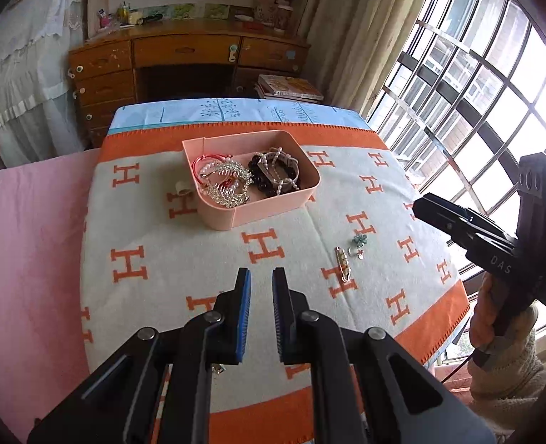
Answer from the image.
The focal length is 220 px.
how far away is the surface at (380, 130) from the camera in this shot
A: 87.0 centimetres
B: 48.0 centimetres
Answer:
A
Is it the surface at (89, 197) or the surface at (438, 117) that's farther from the camera?
A: the surface at (89, 197)
B: the surface at (438, 117)
Answer:
B
the depth at the surface at (400, 269)?
A: 108.8 centimetres
B: 58.9 centimetres
C: 200.9 centimetres
D: 31.9 centimetres
Answer:
D
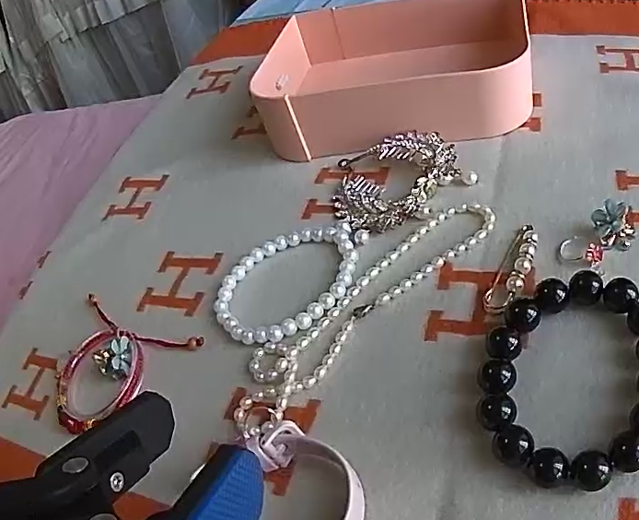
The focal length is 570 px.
how far away is the surface at (602, 357) from the camera in this shot
A: 38.1 centimetres
B: 20.1 centimetres
C: 72.1 centimetres
D: 10.6 centimetres
Answer:
B
Is it the surface at (52, 323) or the surface at (436, 345) that's farther from the camera?
A: the surface at (436, 345)
B: the surface at (52, 323)
Answer:
B
the depth at the surface at (472, 157)?
A: 30.7 centimetres
B: 14.2 centimetres
C: 20.8 centimetres
D: 45.1 centimetres
Answer:
A
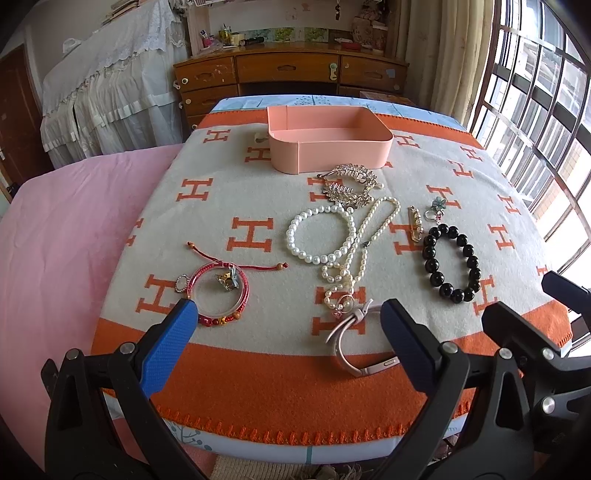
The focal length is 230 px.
how far away is the surface at (293, 59) from the camera in this shot
A: 47.9 centimetres
B: 27.6 centimetres
C: 144.0 centimetres
D: 83.1 centimetres
Answer:
D
Is it the surface at (223, 368) or the surface at (245, 184) that's farther from the camera?
A: the surface at (223, 368)
B: the surface at (245, 184)
Answer:
B
the depth at the surface at (455, 266)?
A: 39.7 centimetres
B: 19.5 centimetres
C: 164.6 centimetres
D: 80.8 centimetres
Answer:
B
